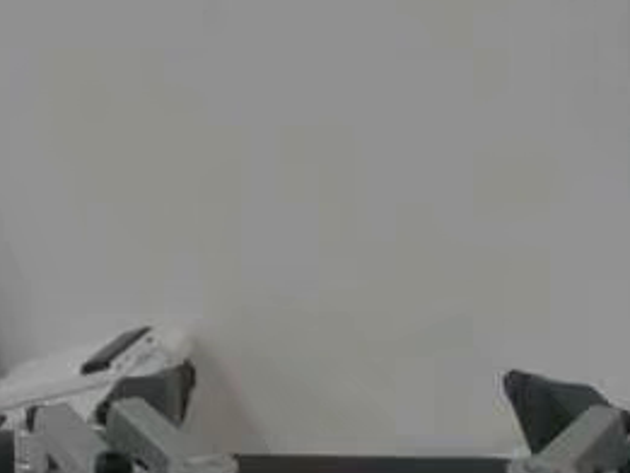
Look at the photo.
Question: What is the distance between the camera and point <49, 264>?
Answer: 82.4cm.

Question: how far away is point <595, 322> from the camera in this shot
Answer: 72.6cm.

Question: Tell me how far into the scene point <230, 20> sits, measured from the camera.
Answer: 72.7cm.

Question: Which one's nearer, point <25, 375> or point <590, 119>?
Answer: Point <590, 119>.

